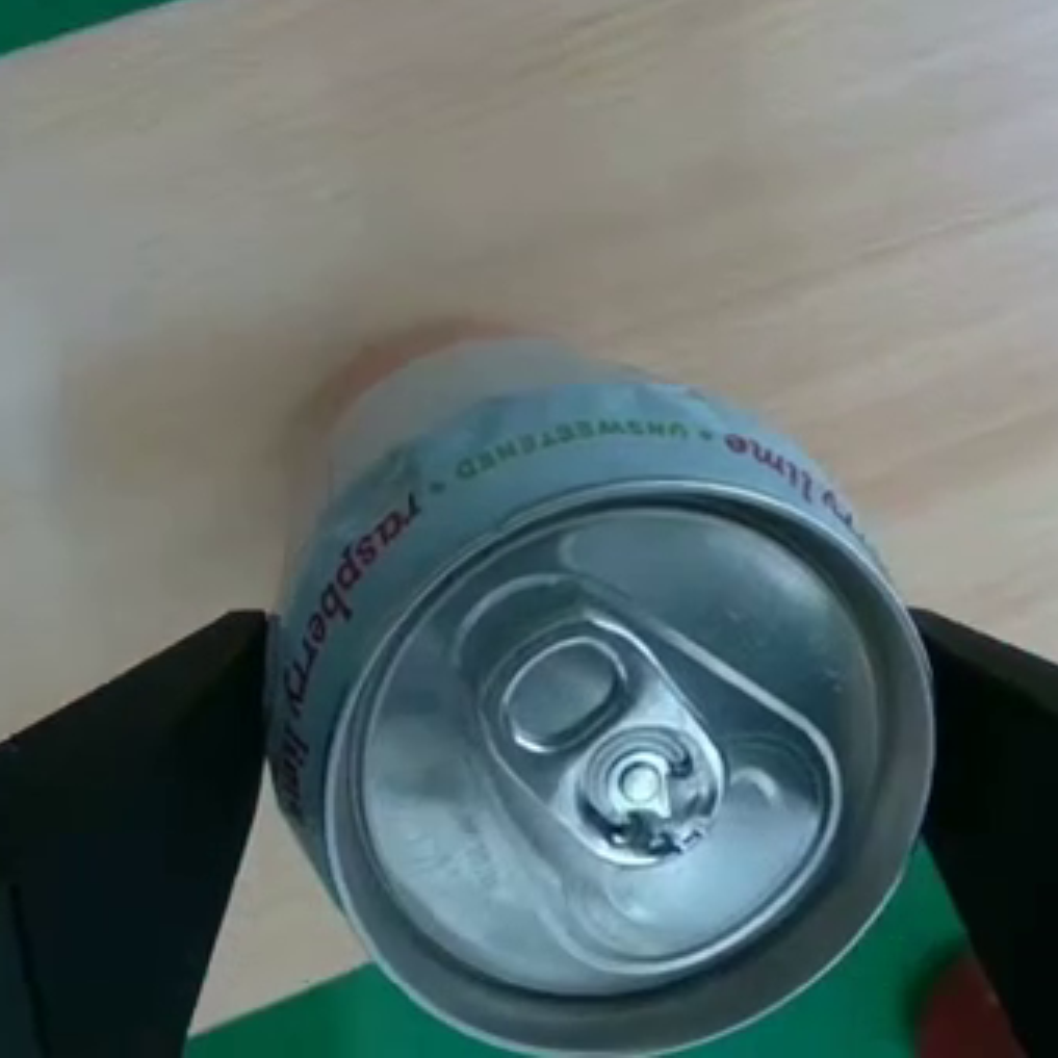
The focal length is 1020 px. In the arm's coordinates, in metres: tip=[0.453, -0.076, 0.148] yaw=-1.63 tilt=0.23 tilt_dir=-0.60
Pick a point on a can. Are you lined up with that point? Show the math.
Can: at (603, 678)
Spot straight below the gripper: (599, 668)
Error right in the image ≈ -0.004 m
Error up in the image ≈ 0.006 m
Image right, in the arm's axes = (cos(yaw), sin(yaw)) = (cos(-1.63), sin(-1.63)) = (-0.059, -0.998)
Image up, in the arm's axes = (-sin(yaw), cos(yaw)) = (0.998, -0.059)
Move = error right × image right + error up × image up = -0.004 × (-0.059, -0.998) + 0.006 × (0.998, -0.059) = (0.006, 0.004) m
New position = tip + move = (0.453, -0.076) + (0.006, 0.004) = (0.459, -0.072) m
Distance to move = √(0.006² + 0.004²) = 0.007 m
Lined up (within 0.02 m)? 0.007 < 0.02, so yes
